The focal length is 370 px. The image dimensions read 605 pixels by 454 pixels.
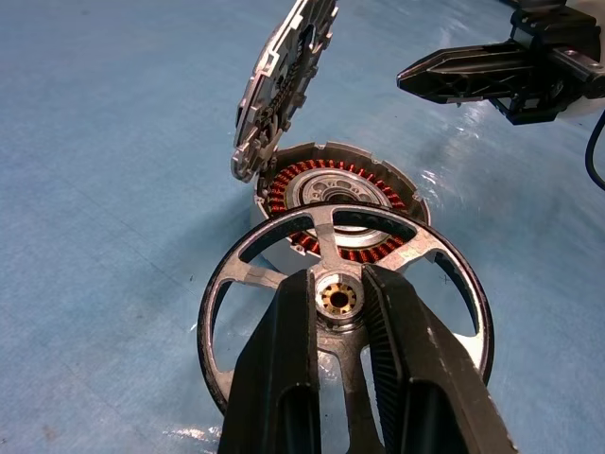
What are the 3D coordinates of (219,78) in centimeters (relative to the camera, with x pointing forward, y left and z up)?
(28.1, 6.3, 11.8)

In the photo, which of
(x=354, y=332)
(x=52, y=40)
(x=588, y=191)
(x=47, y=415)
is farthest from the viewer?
(x=588, y=191)

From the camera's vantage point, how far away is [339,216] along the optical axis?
11.6cm

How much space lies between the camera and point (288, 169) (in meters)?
0.205

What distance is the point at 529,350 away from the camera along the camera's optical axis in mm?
195

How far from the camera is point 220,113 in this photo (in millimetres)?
257

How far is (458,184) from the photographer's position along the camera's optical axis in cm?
28.0

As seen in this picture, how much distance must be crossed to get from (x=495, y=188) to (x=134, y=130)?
0.862ft

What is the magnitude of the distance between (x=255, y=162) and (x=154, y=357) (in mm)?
94

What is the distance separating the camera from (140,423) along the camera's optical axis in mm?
133

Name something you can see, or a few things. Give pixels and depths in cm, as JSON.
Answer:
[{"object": "spoked rotor", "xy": [345, 293], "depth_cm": 9.9}]

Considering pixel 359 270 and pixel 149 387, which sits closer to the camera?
pixel 359 270

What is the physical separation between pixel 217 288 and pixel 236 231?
9.6 centimetres

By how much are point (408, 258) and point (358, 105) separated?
0.248 metres

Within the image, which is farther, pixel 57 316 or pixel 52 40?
pixel 52 40

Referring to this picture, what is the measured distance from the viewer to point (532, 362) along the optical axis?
7.50 inches

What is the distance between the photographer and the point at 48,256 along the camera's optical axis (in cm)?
16.4

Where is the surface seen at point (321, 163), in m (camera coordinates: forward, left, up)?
(0.211, -0.011, 0.039)
